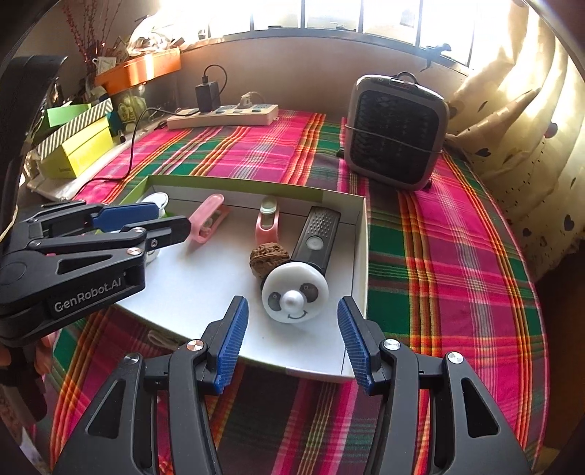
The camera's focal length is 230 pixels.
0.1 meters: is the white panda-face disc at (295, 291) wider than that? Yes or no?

No

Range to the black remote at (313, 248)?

0.164 meters

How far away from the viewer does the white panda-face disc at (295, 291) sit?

0.140 meters

